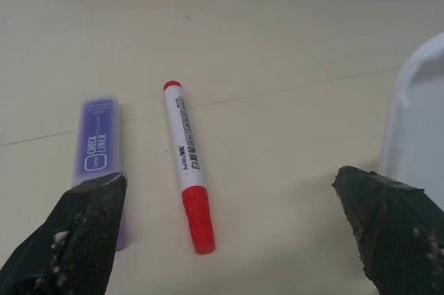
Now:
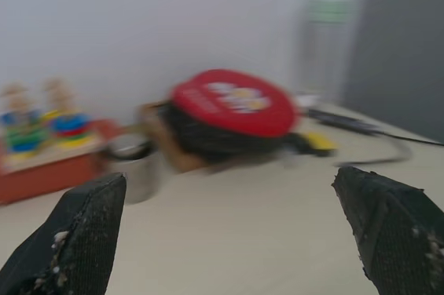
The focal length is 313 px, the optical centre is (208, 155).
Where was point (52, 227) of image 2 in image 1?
on the gripper
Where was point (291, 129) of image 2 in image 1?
out of view
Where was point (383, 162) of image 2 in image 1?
out of view
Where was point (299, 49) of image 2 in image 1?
out of view
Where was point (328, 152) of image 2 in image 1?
out of view
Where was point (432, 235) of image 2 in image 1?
on the gripper
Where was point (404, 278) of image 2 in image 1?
on the gripper
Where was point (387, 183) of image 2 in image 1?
on the gripper
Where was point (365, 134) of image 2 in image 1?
out of view
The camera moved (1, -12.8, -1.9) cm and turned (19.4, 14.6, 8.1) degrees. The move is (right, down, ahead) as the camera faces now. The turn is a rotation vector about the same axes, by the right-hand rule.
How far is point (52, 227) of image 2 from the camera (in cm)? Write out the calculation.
Same point in image 1: it moves with the camera, so can't triangulate
Depth by eye ≈ 6.6 cm
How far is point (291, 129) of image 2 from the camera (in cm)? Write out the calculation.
Same point in image 1: out of view, so can't triangulate
Depth by eye ≈ 52.2 cm
